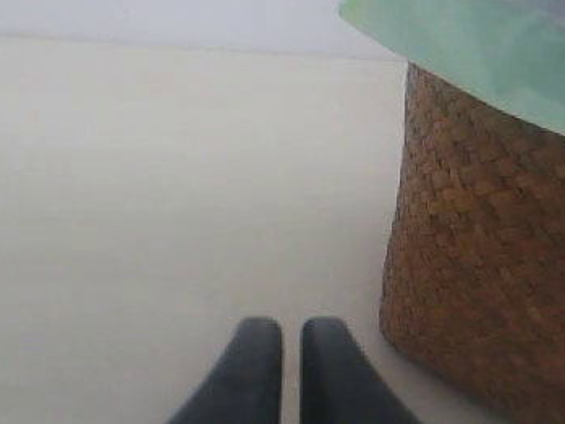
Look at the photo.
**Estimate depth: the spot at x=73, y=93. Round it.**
Around 60 cm.

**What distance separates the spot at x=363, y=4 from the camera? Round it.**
It's roughly 27 cm from the lens.

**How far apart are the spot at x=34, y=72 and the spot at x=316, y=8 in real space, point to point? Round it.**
Around 23 cm, point to point.

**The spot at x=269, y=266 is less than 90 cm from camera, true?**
yes

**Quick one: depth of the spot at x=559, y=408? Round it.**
That's 32 cm.

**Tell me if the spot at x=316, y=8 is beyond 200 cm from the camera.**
no

